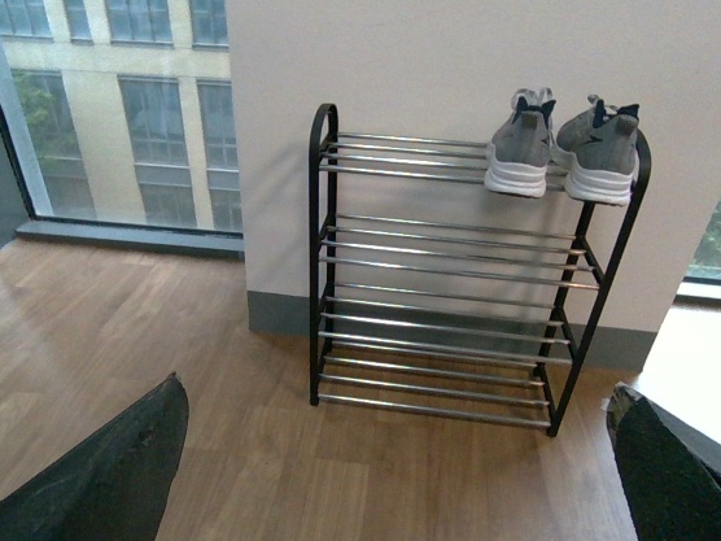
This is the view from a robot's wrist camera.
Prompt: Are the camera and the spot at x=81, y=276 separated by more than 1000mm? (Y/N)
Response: Y

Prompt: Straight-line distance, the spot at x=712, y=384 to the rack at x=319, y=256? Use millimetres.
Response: 822mm

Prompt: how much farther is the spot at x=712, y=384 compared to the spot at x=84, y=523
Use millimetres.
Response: 963mm

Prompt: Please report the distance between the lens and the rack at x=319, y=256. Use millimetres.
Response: 898mm

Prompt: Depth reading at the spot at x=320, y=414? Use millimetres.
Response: 927mm

